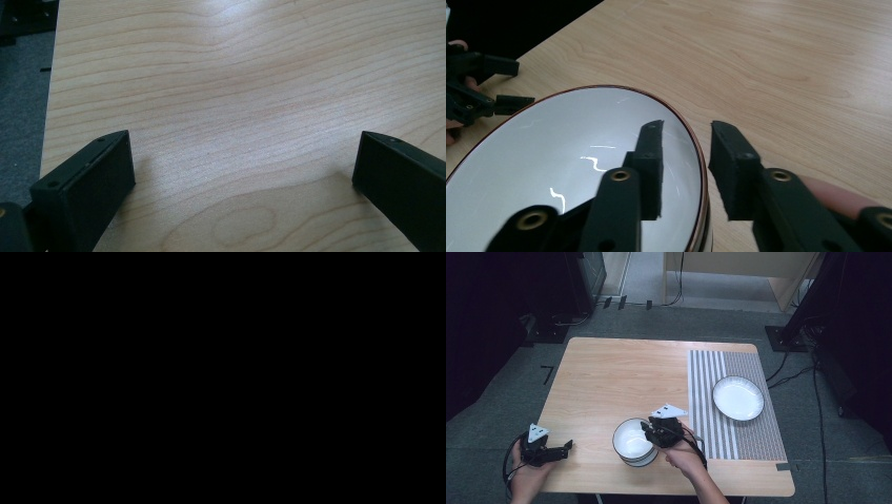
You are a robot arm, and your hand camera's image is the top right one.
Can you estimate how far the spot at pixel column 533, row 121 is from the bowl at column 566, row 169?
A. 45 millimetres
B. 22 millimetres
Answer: A
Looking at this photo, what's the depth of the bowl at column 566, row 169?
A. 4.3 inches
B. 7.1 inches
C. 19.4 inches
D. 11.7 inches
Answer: B
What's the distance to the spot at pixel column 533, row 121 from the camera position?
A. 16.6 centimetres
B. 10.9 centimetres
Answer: A
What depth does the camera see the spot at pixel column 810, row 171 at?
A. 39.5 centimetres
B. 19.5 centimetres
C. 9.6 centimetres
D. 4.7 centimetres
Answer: B
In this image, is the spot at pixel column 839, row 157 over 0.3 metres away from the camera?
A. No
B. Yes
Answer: A
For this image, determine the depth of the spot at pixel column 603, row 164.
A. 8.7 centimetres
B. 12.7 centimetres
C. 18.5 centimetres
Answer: C
